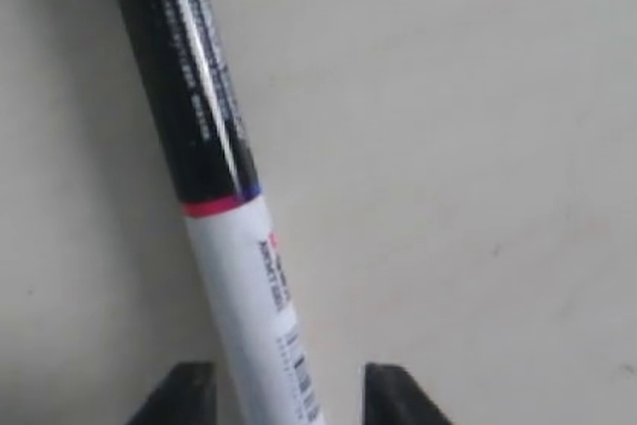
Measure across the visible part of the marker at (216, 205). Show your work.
Physical size ~ 1.3 cm
Edge pixels: (185, 215), (261, 192)
Apparent size = sqrt((261 - 185)**2 + (215 - 192)**2) = 79 px
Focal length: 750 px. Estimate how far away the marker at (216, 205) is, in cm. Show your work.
Distance from the camera = focal length * physical size / apparent size = 750 * 1.3 / 79 = 12.3 cm
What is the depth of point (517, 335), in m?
0.150
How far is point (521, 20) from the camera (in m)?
0.134
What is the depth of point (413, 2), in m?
0.132
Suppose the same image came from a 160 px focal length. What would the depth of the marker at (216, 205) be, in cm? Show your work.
Distance from the camera = focal length * physical size / apparent size = 160 * 1.3 / 79 = 2.6 cm
